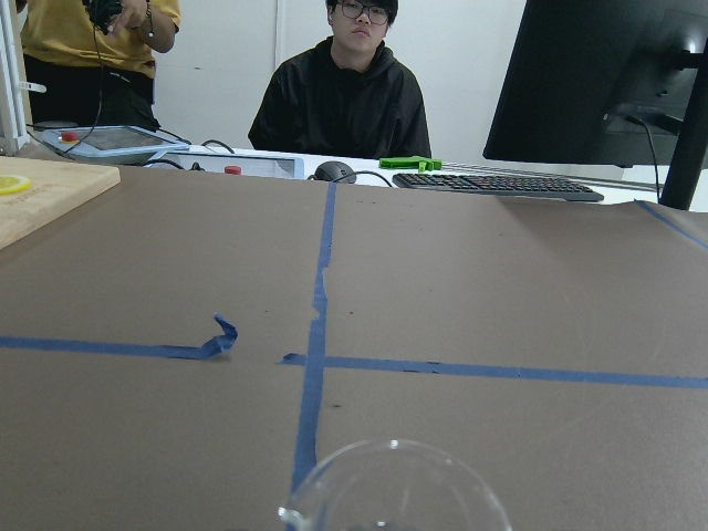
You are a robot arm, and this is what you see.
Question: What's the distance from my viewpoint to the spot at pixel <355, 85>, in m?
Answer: 1.525 m

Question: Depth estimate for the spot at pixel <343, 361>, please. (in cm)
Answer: 28.4 cm

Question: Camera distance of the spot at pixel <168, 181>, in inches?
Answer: 23.0 in

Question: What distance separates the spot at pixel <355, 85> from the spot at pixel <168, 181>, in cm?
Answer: 106.0 cm

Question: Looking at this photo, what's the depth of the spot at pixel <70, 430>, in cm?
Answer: 21.7 cm

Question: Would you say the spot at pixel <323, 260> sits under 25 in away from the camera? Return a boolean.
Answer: true

